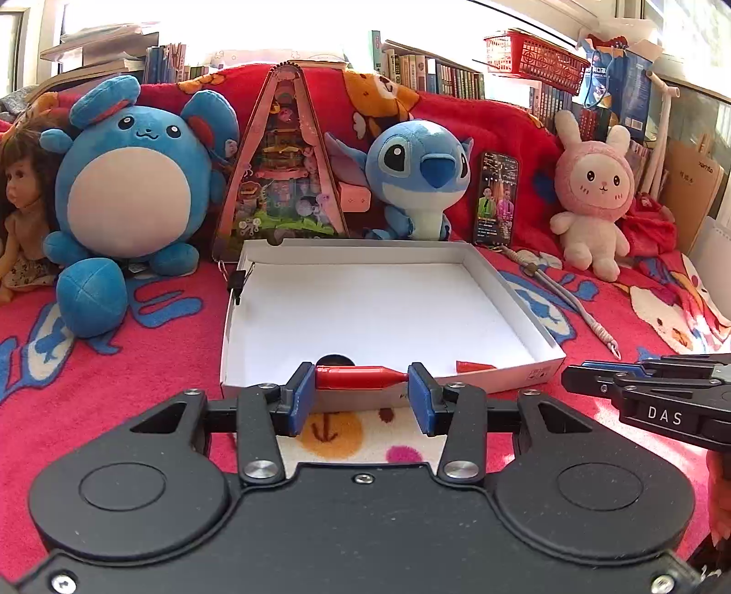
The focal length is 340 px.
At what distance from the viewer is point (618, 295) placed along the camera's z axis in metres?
0.457

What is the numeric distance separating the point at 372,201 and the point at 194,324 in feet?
0.893

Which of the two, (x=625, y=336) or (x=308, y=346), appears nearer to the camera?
(x=308, y=346)

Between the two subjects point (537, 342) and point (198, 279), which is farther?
point (198, 279)

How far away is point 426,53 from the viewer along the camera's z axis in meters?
0.477

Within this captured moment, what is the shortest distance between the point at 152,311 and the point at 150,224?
3.67 inches

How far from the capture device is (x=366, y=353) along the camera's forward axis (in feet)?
0.998

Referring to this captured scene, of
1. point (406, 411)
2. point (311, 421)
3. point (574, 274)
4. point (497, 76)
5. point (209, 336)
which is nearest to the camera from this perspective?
point (311, 421)

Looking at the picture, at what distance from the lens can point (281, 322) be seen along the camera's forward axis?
0.320m

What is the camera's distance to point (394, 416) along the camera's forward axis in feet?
0.814

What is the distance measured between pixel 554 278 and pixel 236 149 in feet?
1.599

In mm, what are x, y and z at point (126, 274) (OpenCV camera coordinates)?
(-290, -16, 345)

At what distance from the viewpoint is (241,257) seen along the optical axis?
0.356 metres

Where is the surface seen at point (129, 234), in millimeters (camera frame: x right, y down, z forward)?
(-249, -57, 300)

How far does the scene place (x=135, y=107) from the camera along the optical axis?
286 millimetres

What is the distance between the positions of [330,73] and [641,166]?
698 mm

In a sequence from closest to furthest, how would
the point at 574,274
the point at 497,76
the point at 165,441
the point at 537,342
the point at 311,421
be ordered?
the point at 165,441 < the point at 311,421 < the point at 537,342 < the point at 574,274 < the point at 497,76

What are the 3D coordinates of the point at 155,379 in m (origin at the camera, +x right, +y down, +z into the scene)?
(-0.171, 0.076, 0.236)

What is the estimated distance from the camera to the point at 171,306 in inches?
12.29

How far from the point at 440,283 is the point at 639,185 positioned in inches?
24.42

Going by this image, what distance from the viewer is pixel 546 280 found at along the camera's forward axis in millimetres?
461

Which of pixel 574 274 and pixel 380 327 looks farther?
pixel 574 274

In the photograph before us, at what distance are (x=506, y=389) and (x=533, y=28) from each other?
0.788m
